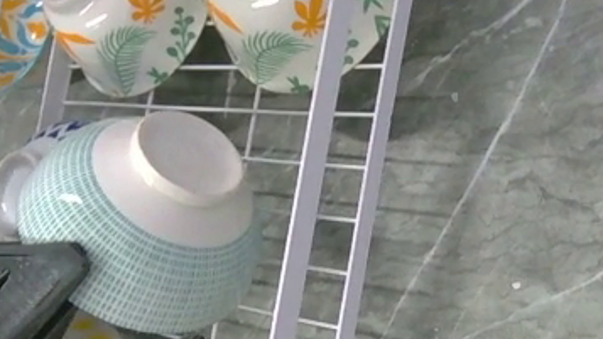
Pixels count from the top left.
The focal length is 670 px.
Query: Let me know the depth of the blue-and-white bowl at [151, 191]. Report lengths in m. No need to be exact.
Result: around 0.28m
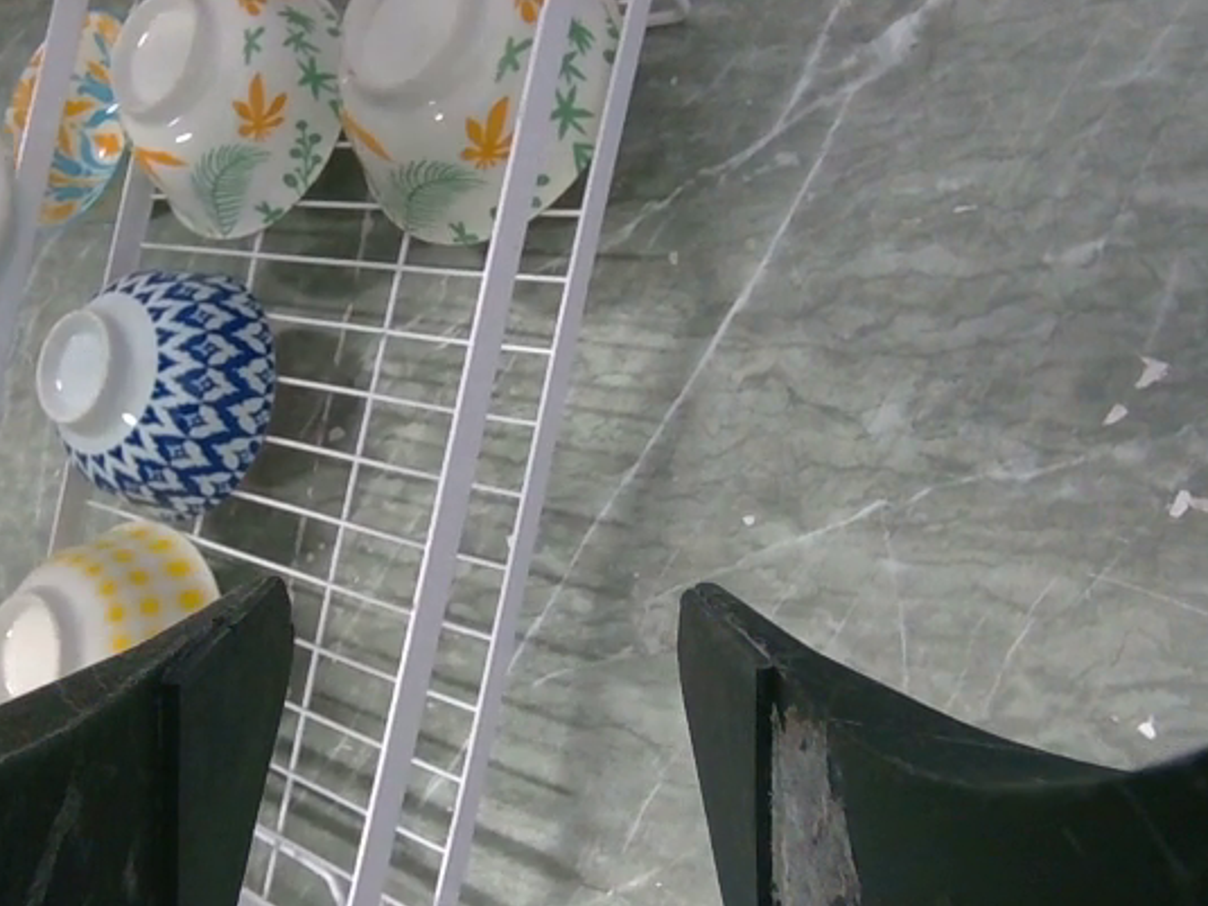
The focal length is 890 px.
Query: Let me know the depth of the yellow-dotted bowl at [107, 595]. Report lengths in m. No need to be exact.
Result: around 0.36m
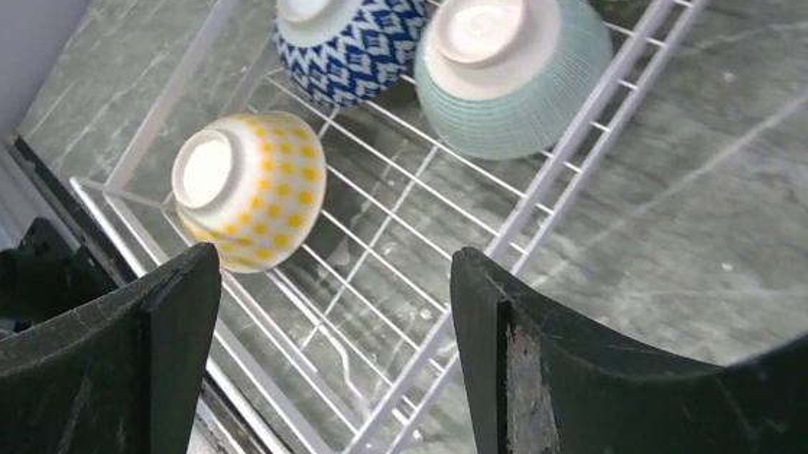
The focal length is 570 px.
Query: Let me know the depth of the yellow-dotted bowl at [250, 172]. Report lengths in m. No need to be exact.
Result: around 0.36m
